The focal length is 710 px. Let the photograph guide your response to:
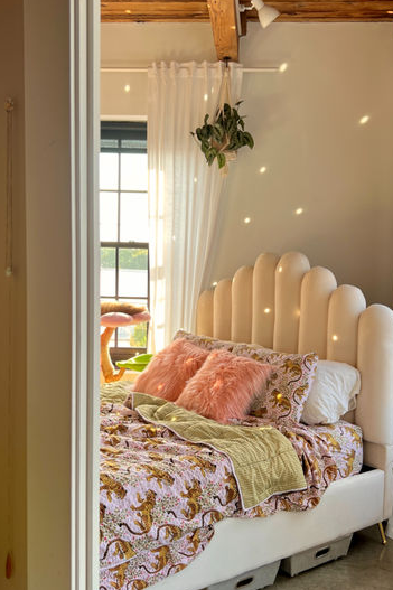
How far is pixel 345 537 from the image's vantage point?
3367 millimetres

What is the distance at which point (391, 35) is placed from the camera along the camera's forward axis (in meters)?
4.41

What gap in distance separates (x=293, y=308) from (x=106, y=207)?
1.59 m

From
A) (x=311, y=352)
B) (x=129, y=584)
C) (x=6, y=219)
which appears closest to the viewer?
(x=6, y=219)

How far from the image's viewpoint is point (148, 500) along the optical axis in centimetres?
250

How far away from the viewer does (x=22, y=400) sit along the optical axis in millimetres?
1048

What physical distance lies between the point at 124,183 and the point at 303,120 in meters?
1.26

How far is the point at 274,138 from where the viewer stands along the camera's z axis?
14.8ft

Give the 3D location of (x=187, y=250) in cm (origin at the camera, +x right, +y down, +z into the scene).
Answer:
(-6, -28, 451)

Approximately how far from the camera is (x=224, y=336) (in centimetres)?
441

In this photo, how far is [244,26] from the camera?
445cm

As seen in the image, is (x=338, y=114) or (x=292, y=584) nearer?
(x=292, y=584)

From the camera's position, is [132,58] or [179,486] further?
[132,58]

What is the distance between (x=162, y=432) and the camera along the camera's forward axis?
10.2ft

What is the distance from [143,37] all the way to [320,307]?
211cm

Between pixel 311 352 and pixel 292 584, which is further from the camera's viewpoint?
pixel 311 352

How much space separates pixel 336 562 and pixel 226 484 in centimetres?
92

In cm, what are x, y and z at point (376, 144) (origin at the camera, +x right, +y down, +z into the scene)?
(112, -94, 445)

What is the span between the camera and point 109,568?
2355mm

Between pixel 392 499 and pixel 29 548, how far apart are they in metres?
2.88

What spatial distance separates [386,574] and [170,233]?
92.8 inches

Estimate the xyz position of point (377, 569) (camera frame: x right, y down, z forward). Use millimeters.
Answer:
(827, 1250, 3227)

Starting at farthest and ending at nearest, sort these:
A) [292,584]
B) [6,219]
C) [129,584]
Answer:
[292,584] > [129,584] > [6,219]
